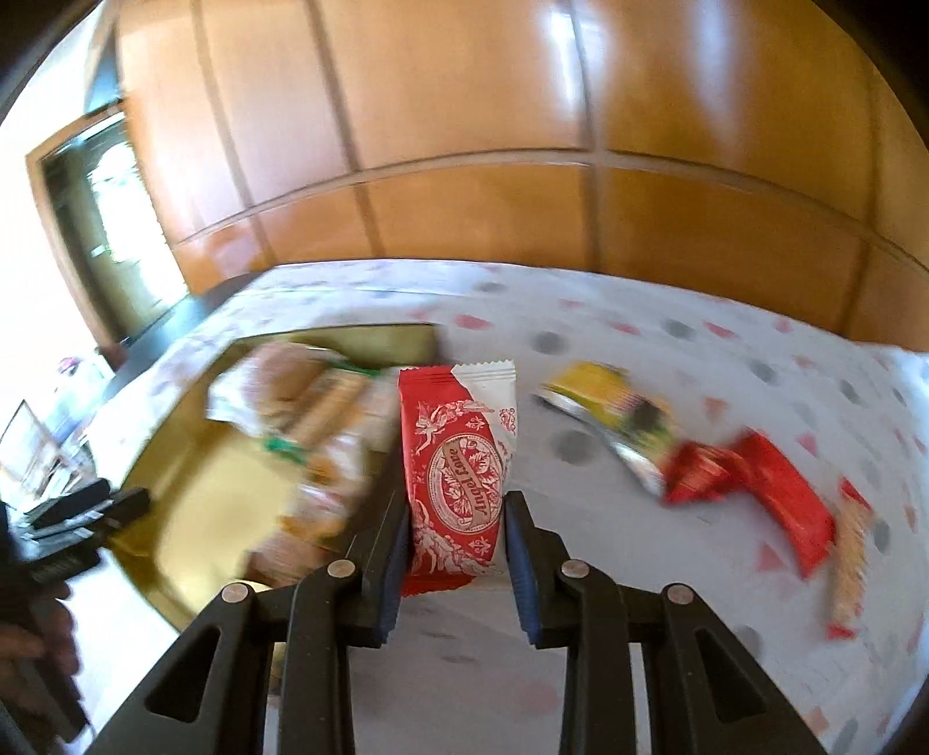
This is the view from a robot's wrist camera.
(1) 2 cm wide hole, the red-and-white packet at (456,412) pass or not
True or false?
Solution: false
